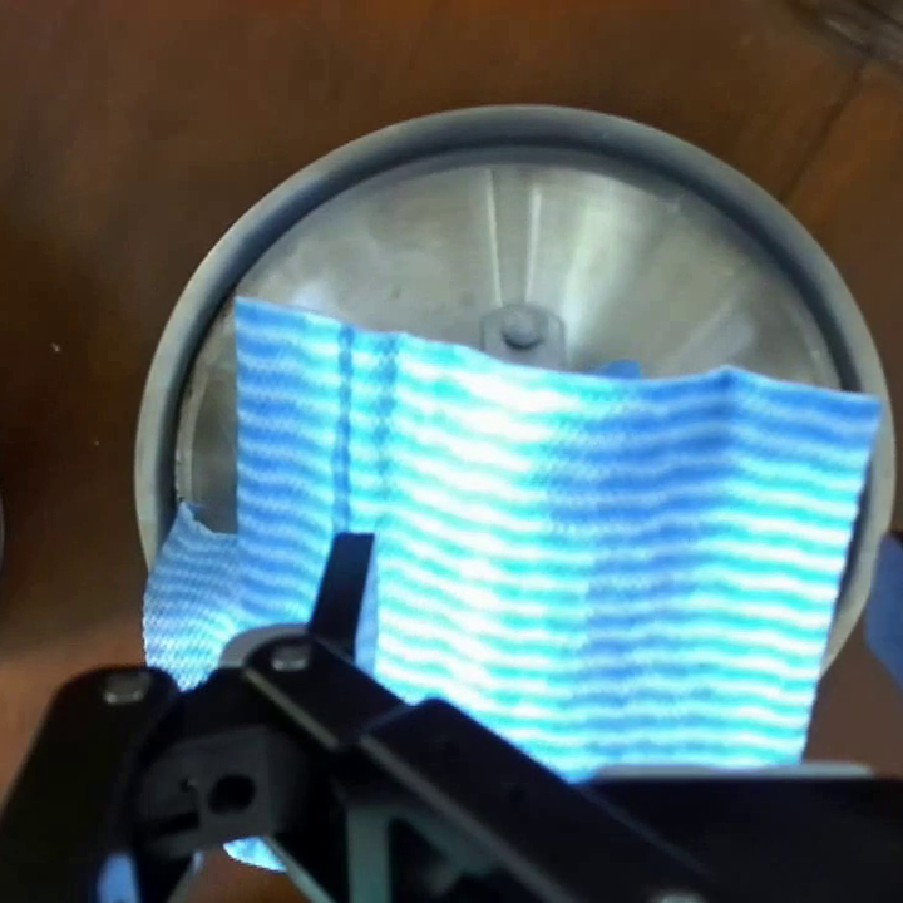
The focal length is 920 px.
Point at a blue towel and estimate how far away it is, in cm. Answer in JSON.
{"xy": [607, 516], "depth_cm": 17.7}
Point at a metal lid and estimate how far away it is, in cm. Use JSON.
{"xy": [529, 233], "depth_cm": 22.1}
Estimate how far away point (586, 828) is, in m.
0.077
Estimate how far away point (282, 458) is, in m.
0.188
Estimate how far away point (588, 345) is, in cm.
22.8
